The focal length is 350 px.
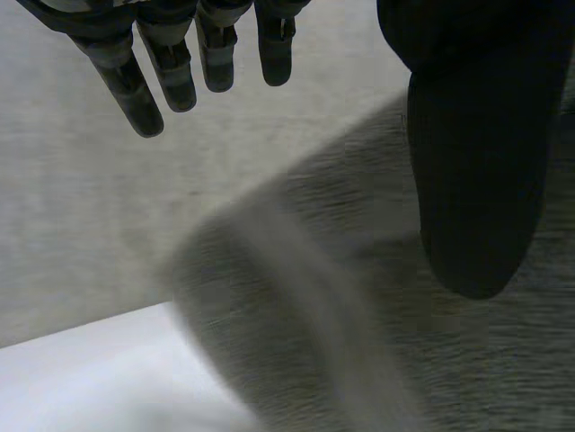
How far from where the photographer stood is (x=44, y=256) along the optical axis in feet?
1.540

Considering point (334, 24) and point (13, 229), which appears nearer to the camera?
point (13, 229)

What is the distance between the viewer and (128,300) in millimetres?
533

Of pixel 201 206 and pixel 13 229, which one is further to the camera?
pixel 201 206

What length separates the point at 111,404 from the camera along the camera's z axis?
306 millimetres

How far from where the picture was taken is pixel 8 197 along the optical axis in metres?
0.448

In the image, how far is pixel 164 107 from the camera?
577 mm

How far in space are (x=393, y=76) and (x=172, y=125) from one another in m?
0.674

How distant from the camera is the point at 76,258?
493 mm

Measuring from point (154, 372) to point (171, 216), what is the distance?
28.3cm

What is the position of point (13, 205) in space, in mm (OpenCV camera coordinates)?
(-355, -17, 452)

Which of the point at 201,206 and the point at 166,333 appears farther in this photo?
the point at 201,206

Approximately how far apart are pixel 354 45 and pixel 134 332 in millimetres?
812

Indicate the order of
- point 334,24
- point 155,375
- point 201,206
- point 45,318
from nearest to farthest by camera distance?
point 155,375 < point 45,318 < point 201,206 < point 334,24

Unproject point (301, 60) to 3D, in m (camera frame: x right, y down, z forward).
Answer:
(0.029, -0.344, 0.766)

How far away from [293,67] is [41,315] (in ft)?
2.071

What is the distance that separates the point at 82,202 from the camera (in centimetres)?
50.0

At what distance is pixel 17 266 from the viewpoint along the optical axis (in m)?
0.451

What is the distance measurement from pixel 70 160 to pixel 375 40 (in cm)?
80.1

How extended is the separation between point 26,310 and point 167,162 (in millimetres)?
284

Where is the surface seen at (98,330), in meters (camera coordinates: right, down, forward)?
(-0.254, 0.149, 0.468)

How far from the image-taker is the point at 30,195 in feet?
1.519

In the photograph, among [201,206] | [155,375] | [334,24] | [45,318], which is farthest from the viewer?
[334,24]
